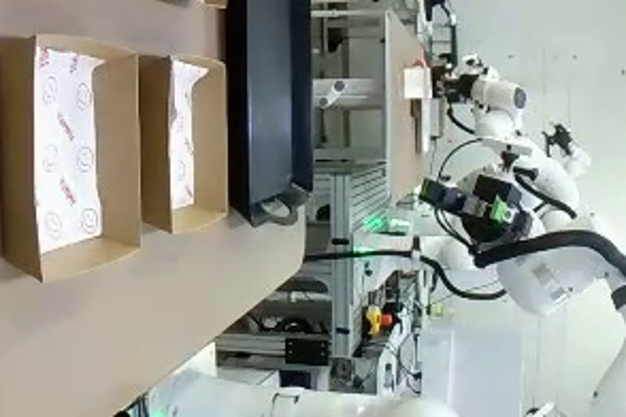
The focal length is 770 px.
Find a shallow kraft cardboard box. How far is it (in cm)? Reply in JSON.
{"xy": [116, 77], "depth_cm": 54.2}
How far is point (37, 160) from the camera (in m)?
0.475
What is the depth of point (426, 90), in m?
2.880
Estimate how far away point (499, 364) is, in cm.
255.8
